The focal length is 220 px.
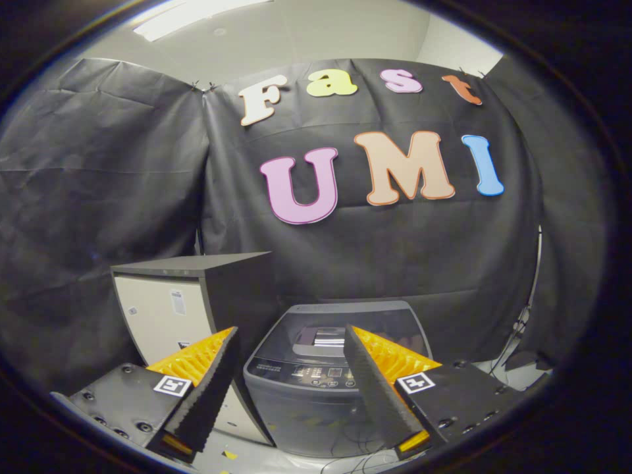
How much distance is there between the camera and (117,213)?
0.47 m

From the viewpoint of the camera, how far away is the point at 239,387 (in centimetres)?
29.2

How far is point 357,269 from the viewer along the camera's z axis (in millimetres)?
713

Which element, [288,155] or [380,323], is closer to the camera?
[380,323]

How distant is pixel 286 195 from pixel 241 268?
428 mm

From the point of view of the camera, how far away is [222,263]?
1.214 feet

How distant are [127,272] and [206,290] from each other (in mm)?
238

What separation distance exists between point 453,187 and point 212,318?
82.3 cm

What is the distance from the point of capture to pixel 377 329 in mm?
422

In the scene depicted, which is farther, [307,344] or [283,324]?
[283,324]

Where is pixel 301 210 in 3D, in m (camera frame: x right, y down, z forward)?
(-0.051, -0.105, 0.748)

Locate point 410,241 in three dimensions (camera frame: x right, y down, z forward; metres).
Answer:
(0.318, 0.016, 0.677)

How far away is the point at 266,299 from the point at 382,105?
2.938 feet

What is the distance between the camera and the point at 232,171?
793 millimetres

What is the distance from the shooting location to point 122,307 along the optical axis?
35.0 centimetres

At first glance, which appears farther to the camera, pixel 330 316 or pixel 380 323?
pixel 330 316

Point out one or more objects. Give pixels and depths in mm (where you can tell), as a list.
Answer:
- washing machine (324, 388): 253 mm
- black cloth wall (88, 198)
- pale cabinet (186, 309): 302 mm

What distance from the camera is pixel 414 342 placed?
1.134 ft
